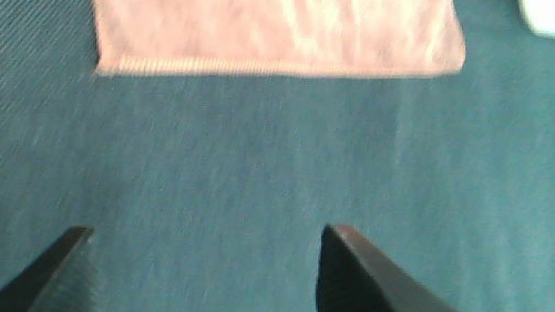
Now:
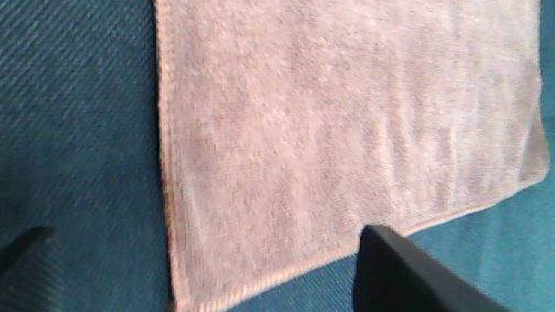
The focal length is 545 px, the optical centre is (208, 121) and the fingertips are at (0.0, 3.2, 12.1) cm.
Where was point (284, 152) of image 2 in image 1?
out of view
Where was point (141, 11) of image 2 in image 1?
out of view
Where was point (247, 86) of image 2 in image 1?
out of view
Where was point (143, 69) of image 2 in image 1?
out of view
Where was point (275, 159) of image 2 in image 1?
out of view
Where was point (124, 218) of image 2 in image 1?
out of view
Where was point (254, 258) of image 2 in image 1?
[166, 40]
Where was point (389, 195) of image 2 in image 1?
[291, 33]
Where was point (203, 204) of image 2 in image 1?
out of view
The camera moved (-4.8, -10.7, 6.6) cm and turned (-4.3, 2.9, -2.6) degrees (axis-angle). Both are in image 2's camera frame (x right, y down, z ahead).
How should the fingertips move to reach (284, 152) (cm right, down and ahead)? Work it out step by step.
In image 1: out of view, so can't triangulate
Estimated depth ≈ 20.3 cm
Right of the camera = (x - centre x) · depth / focal length = (284 - 208) · 20.3 / 545 = 2.8 cm
Down from the camera = (y - centre y) · depth / focal length = (152 - 121) · 20.3 / 545 = 1.2 cm
Offset = (right, down, depth) - fingertips = (2.8, 1.2, 20.3) - (0.0, 3.2, 12.1) = (2.8, -2.0, 8.2) cm
Between the fingers? no
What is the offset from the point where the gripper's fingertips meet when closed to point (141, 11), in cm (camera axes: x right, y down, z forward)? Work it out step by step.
In image 1: out of view, so can't triangulate
Estimated depth ≈ 16.1 cm
Right of the camera = (x - centre x) · depth / focal length = (141 - 208) · 16.1 / 545 = -2.0 cm
Down from the camera = (y - centre y) · depth / focal length = (11 - 121) · 16.1 / 545 = -3.2 cm
Offset = (right, down, depth) - fingertips = (-2.0, -3.2, 16.1) - (0.0, 3.2, 12.1) = (-2.0, -6.4, 4.0) cm
Between the fingers? no
